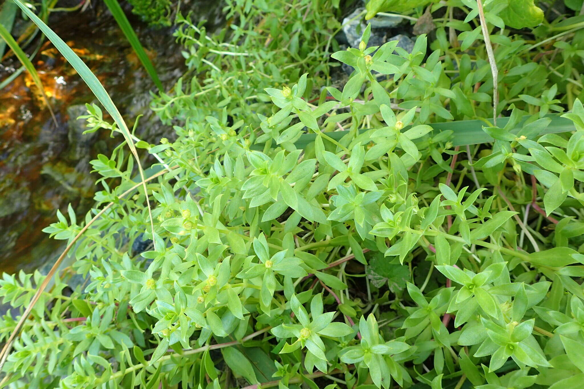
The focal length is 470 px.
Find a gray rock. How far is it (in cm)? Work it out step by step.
Location: (354, 27)
Opposite edges: (351, 46), (356, 8)
Apparent span = √((356 − 351)² + (46 − 8)²) = 38 px
Actual span ≈ 2.8 cm
Depth = focal length × actual span / apparent span = 470 × 2.8 / 38 = 34.6 cm
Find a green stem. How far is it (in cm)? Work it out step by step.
Location: (182, 354)
Opposite edges: (94, 382), (270, 328)
Apparent span = √((270 − 94)² + (382 − 328)²) = 184 px
Actual span ≈ 9.3 cm
Depth = focal length × actual span / apparent span = 470 × 9.3 / 184 = 23.8 cm
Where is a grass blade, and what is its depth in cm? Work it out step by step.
Location: (460, 130)
Opposite edges: (294, 144), (572, 125)
Apparent span = √((572 − 294)² + (144 − 125)²) = 279 px
Actual span ≈ 14.4 cm
Depth = focal length × actual span / apparent span = 470 × 14.4 / 279 = 24.3 cm
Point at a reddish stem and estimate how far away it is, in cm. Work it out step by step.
Location: (448, 183)
Opposite edges: (448, 230), (455, 147)
Apparent span = √((455 − 448)² + (230 − 147)²) = 83 px
Actual span ≈ 4.5 cm
Depth = focal length × actual span / apparent span = 470 × 4.5 / 83 = 25.5 cm
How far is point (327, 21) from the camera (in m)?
0.366
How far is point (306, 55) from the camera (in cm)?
37.9
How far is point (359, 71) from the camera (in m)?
0.211
